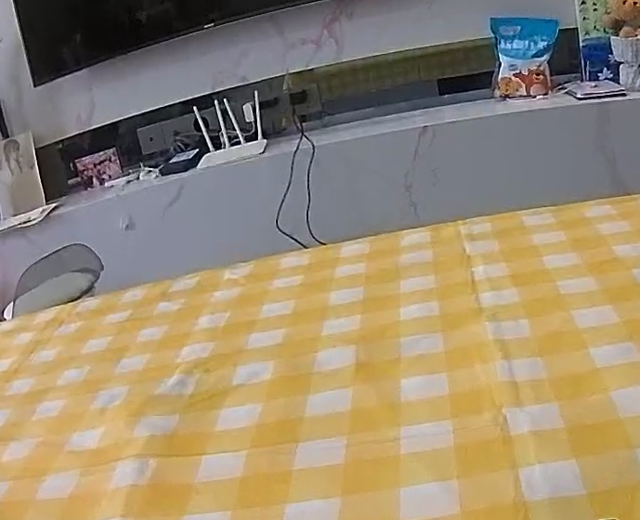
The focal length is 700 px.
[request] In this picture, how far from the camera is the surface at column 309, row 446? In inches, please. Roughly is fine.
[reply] ~16 in
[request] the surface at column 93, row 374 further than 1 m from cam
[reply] Nope
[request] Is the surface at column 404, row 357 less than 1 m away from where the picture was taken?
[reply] Yep
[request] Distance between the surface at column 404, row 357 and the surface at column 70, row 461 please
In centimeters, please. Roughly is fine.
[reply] ~25 cm
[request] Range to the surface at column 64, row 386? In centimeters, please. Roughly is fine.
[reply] ~59 cm
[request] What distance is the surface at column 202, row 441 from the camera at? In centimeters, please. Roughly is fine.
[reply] ~44 cm
